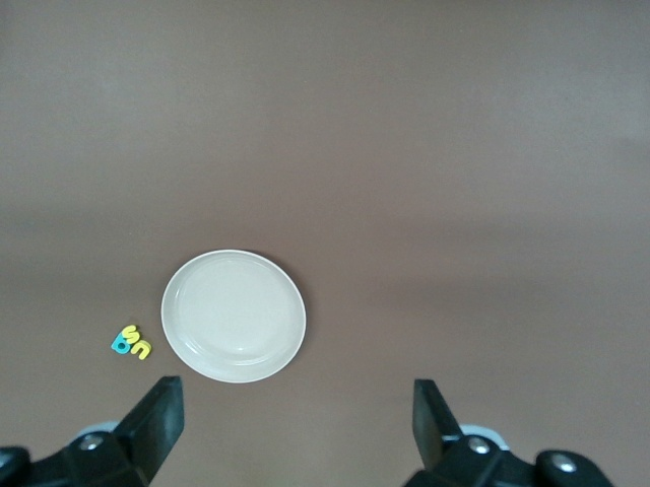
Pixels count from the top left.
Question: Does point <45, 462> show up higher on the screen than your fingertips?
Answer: no

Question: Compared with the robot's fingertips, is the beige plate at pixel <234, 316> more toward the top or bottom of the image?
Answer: top

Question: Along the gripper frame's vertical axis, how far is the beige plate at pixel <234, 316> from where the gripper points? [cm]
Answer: down by 8.6

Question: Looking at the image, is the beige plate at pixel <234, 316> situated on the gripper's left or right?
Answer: left

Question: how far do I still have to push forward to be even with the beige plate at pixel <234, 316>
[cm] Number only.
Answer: 38.6

